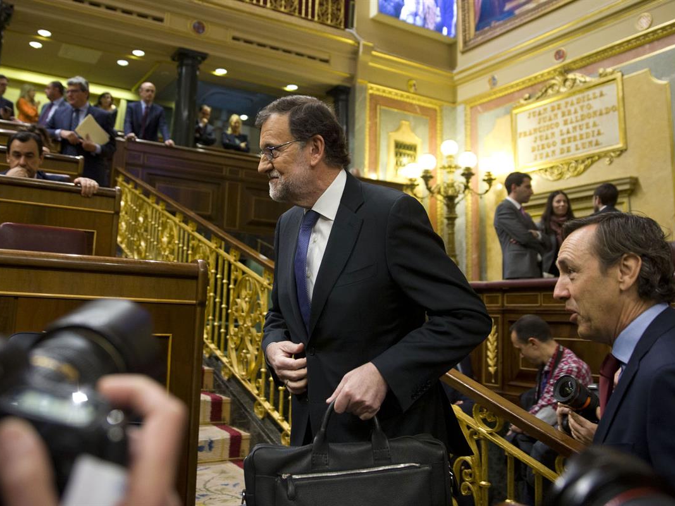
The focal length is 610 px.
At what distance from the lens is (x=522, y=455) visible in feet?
7.04

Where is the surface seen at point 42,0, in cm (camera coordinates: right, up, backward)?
(-388, 332, -804)

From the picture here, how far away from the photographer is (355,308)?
4.54 ft

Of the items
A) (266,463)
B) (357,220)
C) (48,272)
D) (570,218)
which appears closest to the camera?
(266,463)

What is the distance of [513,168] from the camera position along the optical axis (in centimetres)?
956

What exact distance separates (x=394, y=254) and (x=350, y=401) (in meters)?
0.36

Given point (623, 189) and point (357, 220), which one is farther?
point (623, 189)

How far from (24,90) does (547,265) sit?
9729 mm

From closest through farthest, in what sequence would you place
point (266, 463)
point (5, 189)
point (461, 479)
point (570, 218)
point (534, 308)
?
1. point (266, 463)
2. point (461, 479)
3. point (5, 189)
4. point (534, 308)
5. point (570, 218)

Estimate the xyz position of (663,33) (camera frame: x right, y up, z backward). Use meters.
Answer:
(4.10, 2.76, -7.75)

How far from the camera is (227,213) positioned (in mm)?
8152

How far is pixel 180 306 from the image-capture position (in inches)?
86.2

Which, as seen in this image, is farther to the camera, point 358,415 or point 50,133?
point 50,133

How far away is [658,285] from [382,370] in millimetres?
613

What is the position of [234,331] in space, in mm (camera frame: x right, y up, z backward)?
(-672, -513, -3998)

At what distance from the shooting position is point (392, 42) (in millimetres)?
10430

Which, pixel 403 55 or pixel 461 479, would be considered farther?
pixel 403 55

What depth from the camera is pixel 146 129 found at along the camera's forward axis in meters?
7.87

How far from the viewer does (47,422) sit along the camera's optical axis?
296mm

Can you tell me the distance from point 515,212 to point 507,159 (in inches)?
169

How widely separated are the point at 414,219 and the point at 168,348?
1.11 metres

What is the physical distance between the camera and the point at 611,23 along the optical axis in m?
8.31

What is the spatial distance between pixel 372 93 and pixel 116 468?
1024 centimetres
